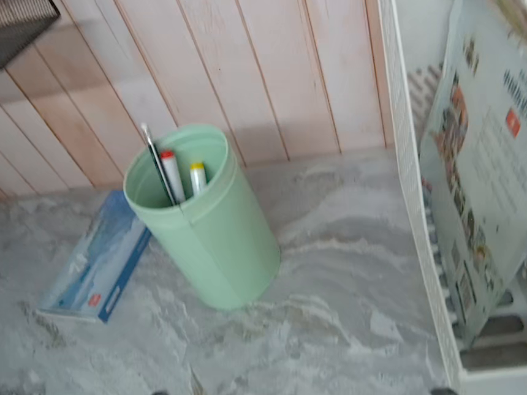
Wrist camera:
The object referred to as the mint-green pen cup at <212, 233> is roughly 19 centimeters long.
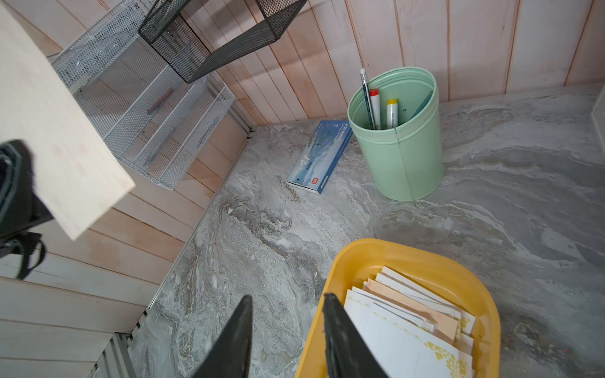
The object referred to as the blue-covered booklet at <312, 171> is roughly 19 centimeters long.
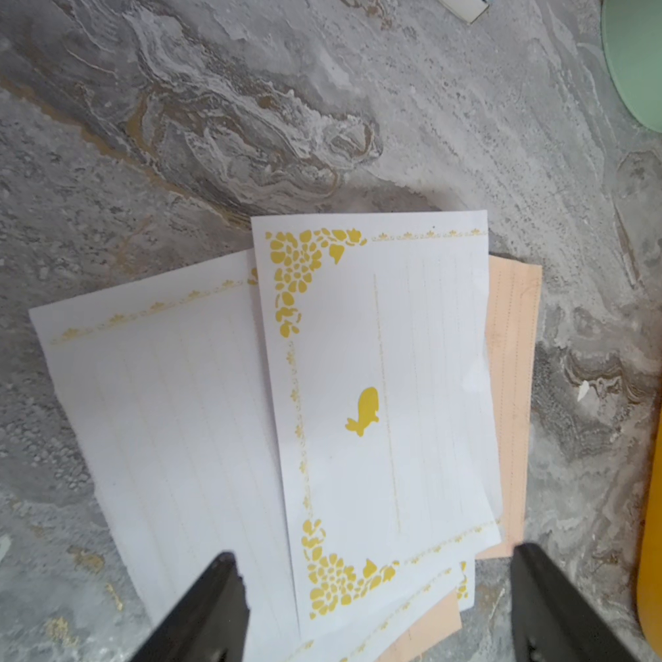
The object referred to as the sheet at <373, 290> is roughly 15 centimeters long.
